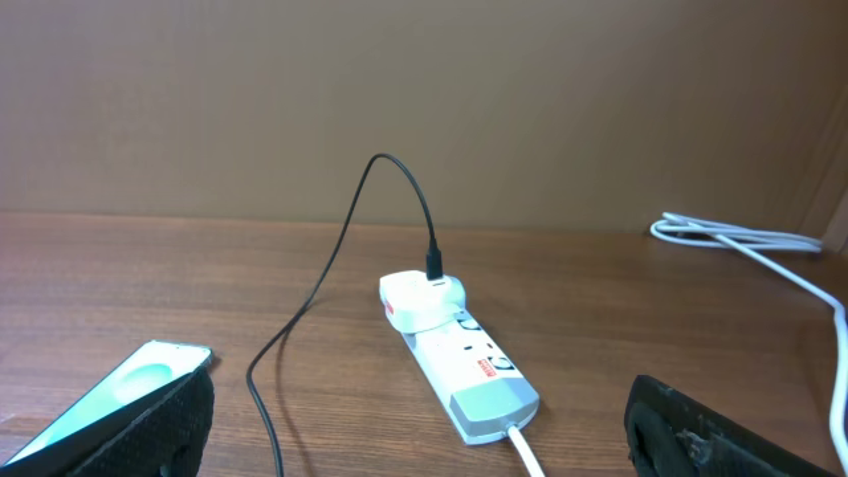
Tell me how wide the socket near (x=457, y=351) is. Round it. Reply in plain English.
Looks like 7 centimetres.
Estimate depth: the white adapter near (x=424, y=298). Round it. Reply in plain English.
Approximately 37 centimetres.
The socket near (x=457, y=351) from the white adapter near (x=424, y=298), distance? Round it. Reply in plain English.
I'd say 5 centimetres.
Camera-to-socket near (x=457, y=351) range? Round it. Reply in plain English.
Roughly 35 centimetres.
